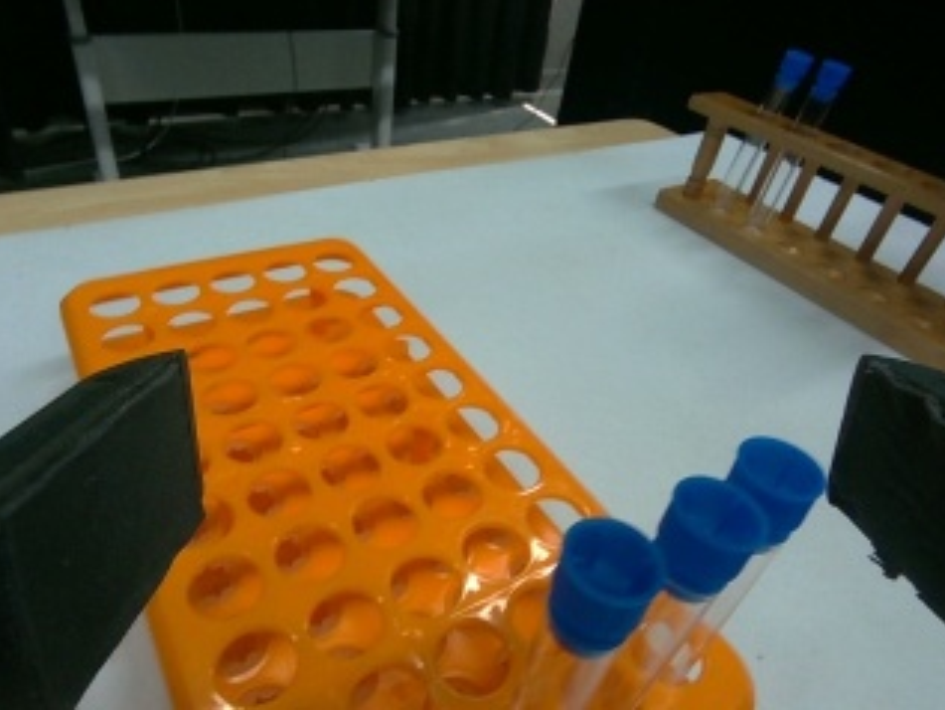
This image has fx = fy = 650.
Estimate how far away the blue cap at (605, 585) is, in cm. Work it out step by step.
True size ≈ 2.1 cm
Edge pixels: (586, 654), (624, 522)
Size in the image = √((624 - 586)² + (654 - 522)²) = 137 px
Depth = focal length × true size / size in the image = 650 × 2.1 / 137 = 10.0 cm
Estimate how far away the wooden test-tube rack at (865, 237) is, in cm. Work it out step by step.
True size ≈ 9.1 cm
Edge pixels: (836, 312), (896, 162)
Size in the image = √((896 - 836)² + (312 - 162)²) = 162 px
Depth = focal length × true size / size in the image = 650 × 9.1 / 162 = 36.5 cm
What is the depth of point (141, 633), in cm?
19.7
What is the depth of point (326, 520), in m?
0.180
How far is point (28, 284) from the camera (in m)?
0.328
